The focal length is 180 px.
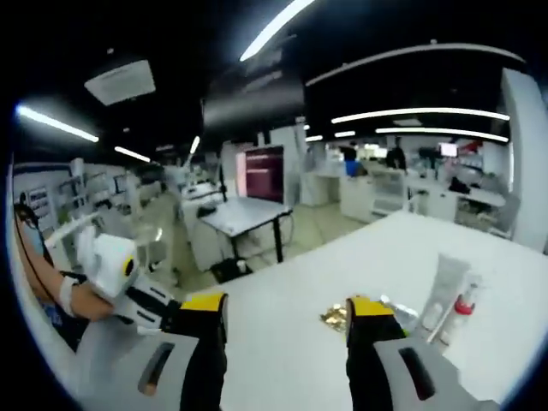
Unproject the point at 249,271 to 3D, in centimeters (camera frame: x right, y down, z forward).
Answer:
(-33.8, 54.0, 161.7)

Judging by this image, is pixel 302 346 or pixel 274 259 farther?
pixel 274 259

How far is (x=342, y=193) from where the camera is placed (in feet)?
9.386

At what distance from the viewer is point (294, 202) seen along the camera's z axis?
399.4 cm

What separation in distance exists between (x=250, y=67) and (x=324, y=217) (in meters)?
2.725

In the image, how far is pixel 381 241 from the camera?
63.1 cm

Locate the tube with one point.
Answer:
(445, 287)

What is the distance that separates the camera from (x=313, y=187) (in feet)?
11.201

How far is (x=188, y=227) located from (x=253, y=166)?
1.234 meters

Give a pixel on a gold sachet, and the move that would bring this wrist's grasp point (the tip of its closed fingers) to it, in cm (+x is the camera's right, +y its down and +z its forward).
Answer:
(334,317), offset (9.2, 16.4, 20.4)

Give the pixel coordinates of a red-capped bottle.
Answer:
[463, 306]

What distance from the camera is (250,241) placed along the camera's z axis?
84.77 inches

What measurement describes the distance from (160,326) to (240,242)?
6.623 ft

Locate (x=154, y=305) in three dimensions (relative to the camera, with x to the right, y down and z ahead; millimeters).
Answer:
(-171, 119, 169)

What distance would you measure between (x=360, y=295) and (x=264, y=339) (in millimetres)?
245

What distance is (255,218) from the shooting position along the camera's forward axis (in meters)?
0.620

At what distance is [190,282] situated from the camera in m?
1.529

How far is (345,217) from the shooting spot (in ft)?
9.666

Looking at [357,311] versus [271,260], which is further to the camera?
[271,260]

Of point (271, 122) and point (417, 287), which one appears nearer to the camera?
point (417, 287)
